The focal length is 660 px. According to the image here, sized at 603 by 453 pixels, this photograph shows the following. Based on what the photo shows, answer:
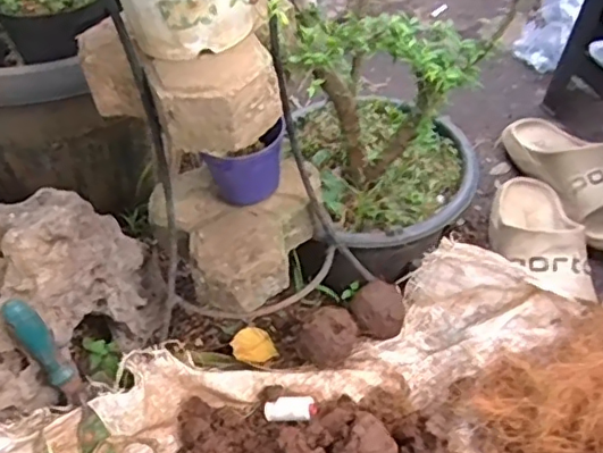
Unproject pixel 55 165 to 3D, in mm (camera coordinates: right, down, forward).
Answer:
(-310, -76, 831)

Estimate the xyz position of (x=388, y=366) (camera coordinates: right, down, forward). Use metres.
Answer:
(0.102, 0.164, 0.763)

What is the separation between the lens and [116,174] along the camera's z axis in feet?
2.803

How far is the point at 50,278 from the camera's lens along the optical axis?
628mm

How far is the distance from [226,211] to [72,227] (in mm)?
176

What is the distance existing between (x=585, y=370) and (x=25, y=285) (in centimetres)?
53.5

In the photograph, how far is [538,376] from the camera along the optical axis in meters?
0.626

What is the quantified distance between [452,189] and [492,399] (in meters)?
0.322

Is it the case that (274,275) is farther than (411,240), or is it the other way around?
(411,240)

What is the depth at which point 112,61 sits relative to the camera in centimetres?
58.6

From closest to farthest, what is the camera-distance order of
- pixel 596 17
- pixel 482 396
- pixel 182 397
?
pixel 482 396, pixel 182 397, pixel 596 17

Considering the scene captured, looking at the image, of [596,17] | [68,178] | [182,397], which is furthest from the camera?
[596,17]

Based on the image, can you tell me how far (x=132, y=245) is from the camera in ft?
2.580

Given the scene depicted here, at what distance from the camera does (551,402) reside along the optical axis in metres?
0.598

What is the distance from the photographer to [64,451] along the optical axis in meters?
0.642

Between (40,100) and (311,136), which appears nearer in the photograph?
(40,100)

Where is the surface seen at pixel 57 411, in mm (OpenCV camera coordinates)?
(-228, 173, 604)

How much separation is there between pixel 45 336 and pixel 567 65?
91.9cm

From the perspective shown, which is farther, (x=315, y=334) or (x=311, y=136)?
(x=311, y=136)

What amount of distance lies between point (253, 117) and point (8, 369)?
1.088 feet

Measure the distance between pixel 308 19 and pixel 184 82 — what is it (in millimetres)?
230

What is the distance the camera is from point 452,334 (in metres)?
0.768

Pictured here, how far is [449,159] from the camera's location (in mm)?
878
